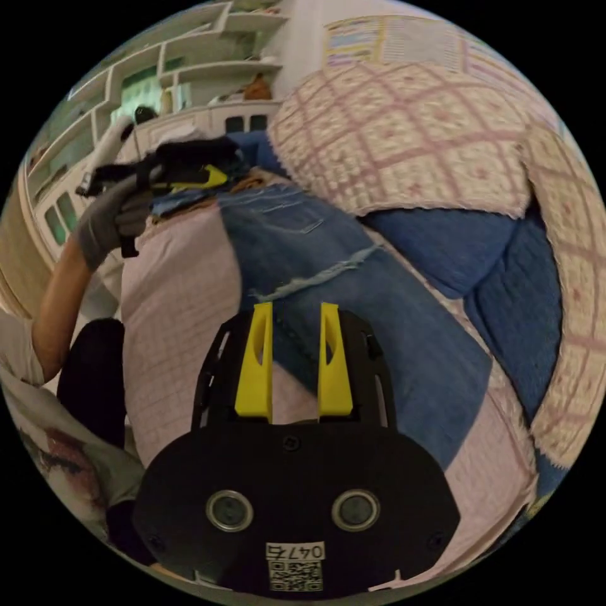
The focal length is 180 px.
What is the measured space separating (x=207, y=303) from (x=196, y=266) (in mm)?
108

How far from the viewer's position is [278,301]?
0.912ft

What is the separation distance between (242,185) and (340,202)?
364 mm

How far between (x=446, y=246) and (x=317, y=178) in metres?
0.398

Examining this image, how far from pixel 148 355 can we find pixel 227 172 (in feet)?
1.971

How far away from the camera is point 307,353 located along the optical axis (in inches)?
9.42

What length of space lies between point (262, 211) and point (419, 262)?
416 millimetres

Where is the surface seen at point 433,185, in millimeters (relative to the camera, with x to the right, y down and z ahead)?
(258, -239, 246)

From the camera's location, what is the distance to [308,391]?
21.4 cm

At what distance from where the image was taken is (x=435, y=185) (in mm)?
243

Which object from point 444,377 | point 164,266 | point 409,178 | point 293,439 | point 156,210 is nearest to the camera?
point 293,439

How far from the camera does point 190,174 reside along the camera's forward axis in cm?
41.3

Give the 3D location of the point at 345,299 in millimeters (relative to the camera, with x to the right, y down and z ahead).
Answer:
(72, -12, 294)

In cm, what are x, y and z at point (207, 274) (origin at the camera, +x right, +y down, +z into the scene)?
(-18.2, -6.1, 30.9)

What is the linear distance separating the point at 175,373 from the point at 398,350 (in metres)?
0.340

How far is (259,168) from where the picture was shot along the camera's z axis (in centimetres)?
69.6

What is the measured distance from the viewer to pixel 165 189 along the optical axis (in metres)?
0.408

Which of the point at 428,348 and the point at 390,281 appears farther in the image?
the point at 390,281

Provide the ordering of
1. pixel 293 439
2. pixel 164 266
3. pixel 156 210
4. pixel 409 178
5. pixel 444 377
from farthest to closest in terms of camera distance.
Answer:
1. pixel 156 210
2. pixel 164 266
3. pixel 409 178
4. pixel 444 377
5. pixel 293 439

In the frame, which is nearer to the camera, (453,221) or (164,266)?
(453,221)

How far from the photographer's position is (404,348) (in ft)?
0.835

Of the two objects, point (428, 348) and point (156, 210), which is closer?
point (428, 348)

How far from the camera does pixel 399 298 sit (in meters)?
0.307
